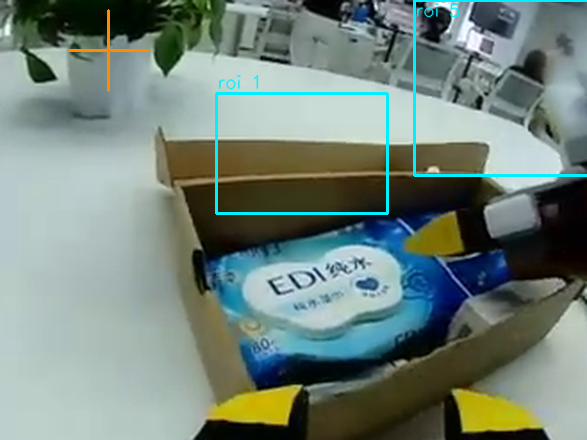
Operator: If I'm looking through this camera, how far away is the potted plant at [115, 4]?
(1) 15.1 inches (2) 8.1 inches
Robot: (1)
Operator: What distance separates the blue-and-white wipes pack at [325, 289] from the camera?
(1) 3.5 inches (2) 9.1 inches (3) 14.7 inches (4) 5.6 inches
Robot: (2)
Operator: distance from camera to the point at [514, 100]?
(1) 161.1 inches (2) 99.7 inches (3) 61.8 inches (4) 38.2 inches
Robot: (2)
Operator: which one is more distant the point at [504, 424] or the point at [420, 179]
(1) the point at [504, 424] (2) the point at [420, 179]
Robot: (2)
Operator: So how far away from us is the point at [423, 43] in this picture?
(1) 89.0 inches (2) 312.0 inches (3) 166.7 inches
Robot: (1)
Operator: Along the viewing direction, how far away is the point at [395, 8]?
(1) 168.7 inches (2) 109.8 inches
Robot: (2)
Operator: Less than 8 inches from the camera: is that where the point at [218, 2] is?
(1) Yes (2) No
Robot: (2)
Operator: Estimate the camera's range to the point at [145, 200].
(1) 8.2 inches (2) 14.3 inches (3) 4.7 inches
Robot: (2)
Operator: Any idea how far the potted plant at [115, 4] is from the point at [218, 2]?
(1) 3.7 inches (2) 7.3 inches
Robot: (2)
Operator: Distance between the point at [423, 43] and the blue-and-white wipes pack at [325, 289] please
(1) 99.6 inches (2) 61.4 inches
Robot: (1)
